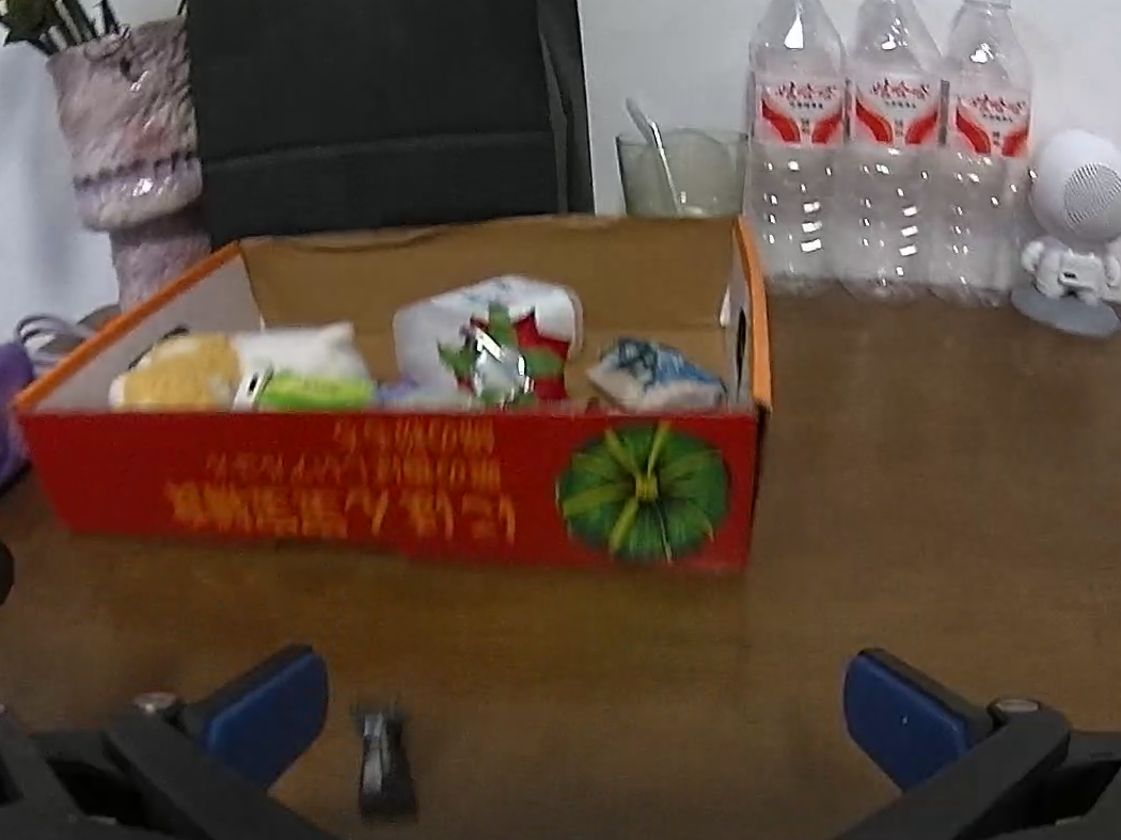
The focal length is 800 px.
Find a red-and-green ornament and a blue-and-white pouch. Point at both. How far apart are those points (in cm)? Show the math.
Red-and-green ornament: pixel (517, 354), depth ≈ 35.2 cm
Blue-and-white pouch: pixel (650, 376), depth ≈ 37.8 cm
Difference in the image plane ≈ 6.2 cm
Depth difference = 37.8 − 35.2 = 2.6 cm
Straight-line distance = √(difference in the image plane² + depth difference²) = √(6.2² + 2.6²) = 6.7 cm
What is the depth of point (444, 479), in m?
0.274
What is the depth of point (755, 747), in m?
0.219
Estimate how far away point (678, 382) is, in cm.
37.2
